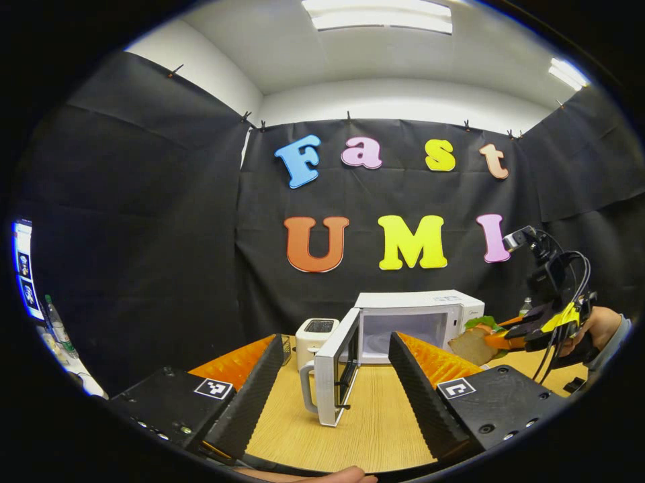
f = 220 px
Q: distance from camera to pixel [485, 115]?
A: About 972 millimeters.
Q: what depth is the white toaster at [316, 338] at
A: I'd say 525 millimeters.
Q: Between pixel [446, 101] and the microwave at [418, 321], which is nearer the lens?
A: Closer: the microwave at [418, 321]
